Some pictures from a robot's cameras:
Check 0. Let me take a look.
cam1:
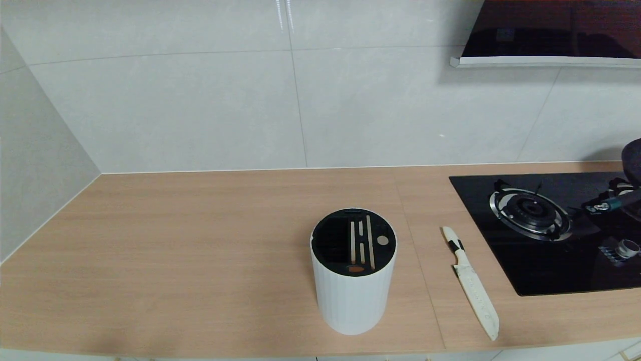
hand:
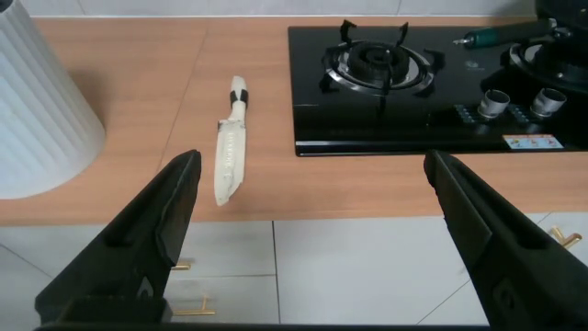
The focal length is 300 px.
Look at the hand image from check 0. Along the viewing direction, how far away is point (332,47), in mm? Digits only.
552

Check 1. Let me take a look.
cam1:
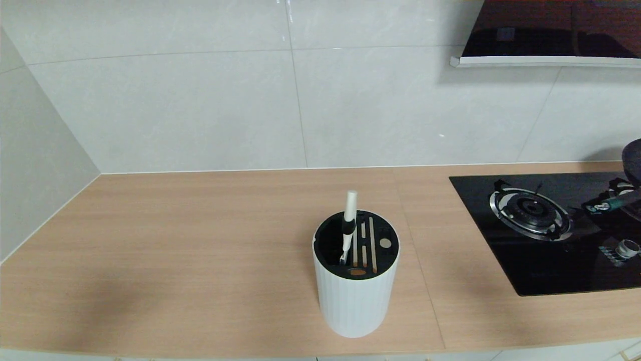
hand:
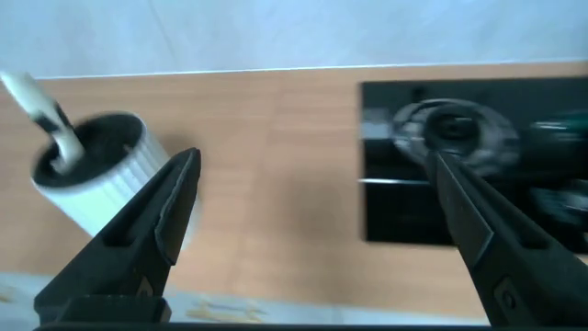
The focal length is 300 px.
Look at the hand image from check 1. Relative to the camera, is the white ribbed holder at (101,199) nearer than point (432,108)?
yep

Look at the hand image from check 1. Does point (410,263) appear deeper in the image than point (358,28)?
nope

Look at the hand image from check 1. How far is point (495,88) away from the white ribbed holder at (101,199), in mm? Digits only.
729

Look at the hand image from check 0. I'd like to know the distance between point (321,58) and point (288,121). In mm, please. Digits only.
165

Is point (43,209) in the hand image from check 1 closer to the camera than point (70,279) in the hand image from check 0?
nope

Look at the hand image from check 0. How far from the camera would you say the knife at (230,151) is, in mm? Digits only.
389

